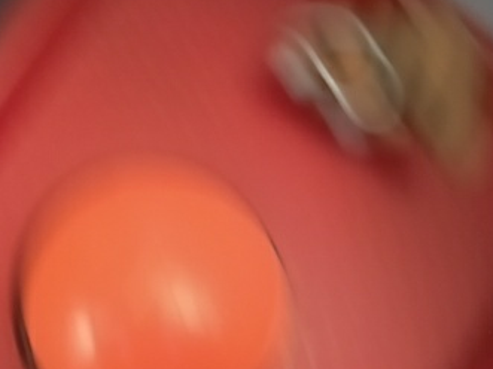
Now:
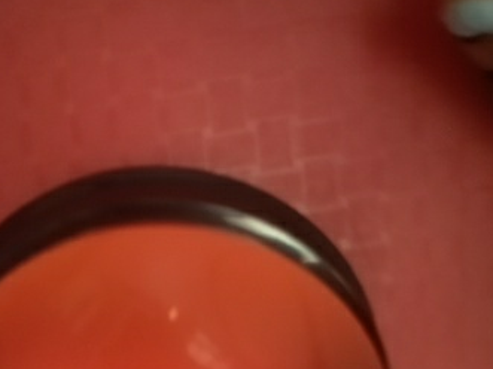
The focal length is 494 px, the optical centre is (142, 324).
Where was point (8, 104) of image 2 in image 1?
[38, 163]
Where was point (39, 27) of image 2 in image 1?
[54, 124]
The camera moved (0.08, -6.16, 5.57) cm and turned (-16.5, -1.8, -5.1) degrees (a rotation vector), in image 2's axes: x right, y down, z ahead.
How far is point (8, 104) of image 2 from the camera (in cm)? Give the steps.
Same point in image 1: (38, 163)
Lens distortion: small
Corrected for the turn = (38, 163) rotated by (16.5, 1.8, 5.1) degrees = (63, -24)
Shift in y = -24 - 104 = -128 px
Pixels from centre = -24 - 324 = -348 px
Depth = (focal length · move down - pixels from centre · move ahead) / shift = (494 · (-6.16) - (-348) · 5.57) / (-128) = (-3043.04 - (-1938.36)) / (-128) = -1104.68 / (-128) = 8.6 cm
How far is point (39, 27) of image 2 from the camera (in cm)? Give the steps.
Same point in image 1: (54, 124)
Lens distortion: too large to triangulate
Depth by eye ≈ 8.2 cm
